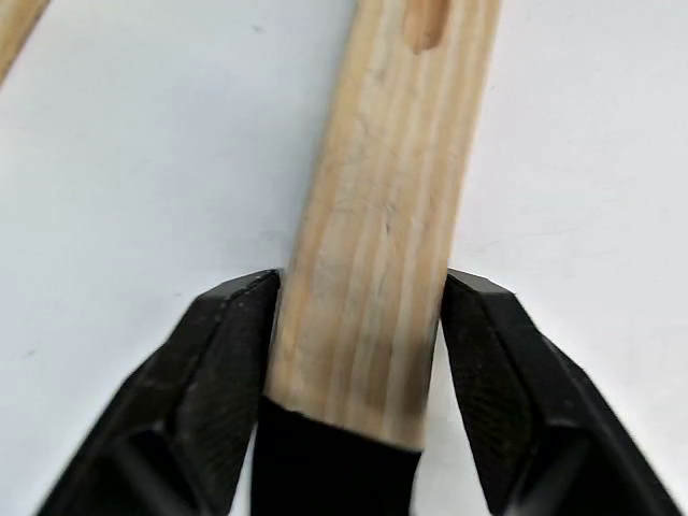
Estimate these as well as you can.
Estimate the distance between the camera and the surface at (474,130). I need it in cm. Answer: 9.4 cm.
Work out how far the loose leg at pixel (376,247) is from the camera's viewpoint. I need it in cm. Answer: 8.6 cm.
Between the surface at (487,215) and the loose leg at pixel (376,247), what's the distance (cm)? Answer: 3.8 cm.
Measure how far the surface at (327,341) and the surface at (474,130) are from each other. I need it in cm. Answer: 7.2 cm.
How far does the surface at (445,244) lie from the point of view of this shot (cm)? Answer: 8.9 cm.
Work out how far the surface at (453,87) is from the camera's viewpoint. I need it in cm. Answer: 9.4 cm.
